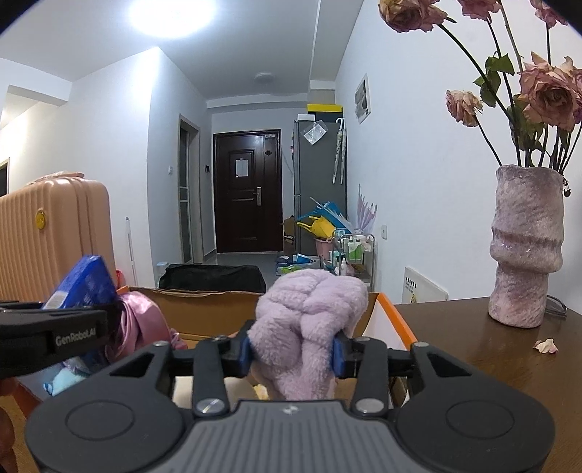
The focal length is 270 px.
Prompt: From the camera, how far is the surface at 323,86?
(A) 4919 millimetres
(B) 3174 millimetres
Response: (B)

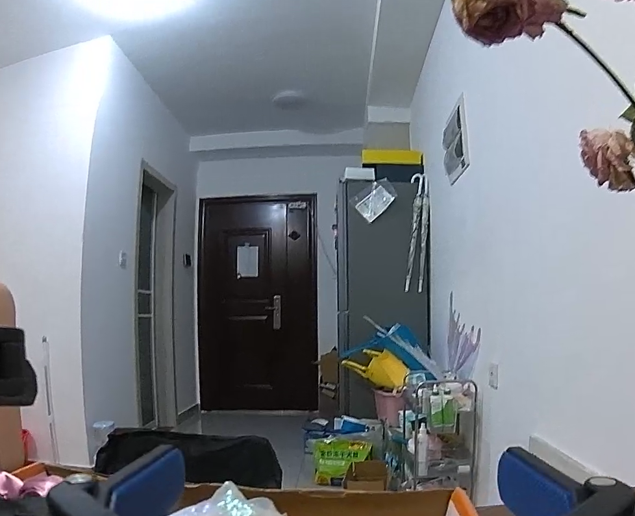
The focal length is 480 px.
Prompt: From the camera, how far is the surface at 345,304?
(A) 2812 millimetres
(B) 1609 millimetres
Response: (A)

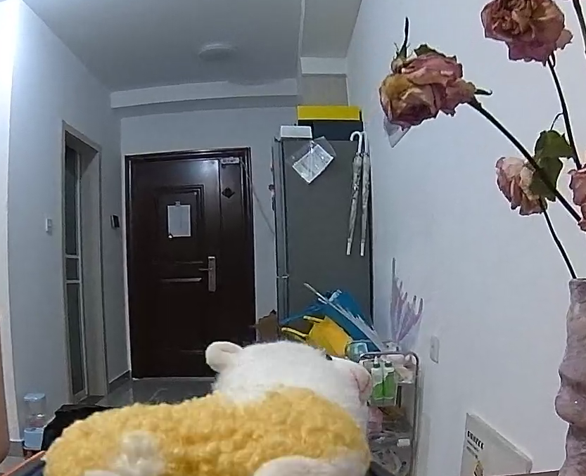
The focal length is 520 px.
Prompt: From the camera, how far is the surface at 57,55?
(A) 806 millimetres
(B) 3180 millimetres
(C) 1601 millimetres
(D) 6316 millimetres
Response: (B)

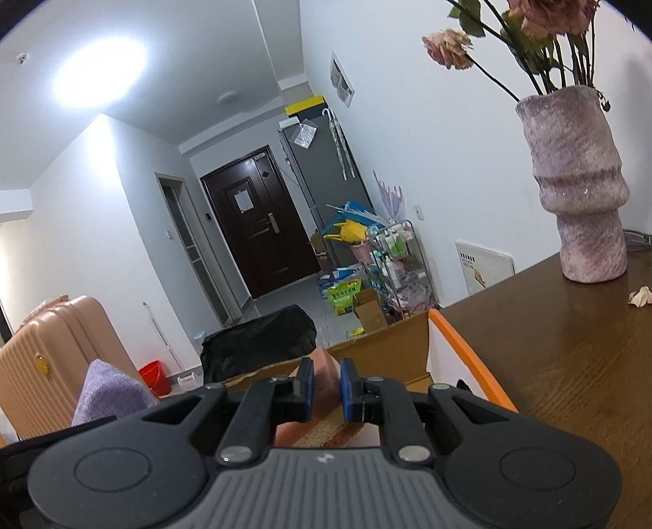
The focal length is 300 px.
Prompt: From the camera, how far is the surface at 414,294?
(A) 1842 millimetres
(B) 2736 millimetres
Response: (A)

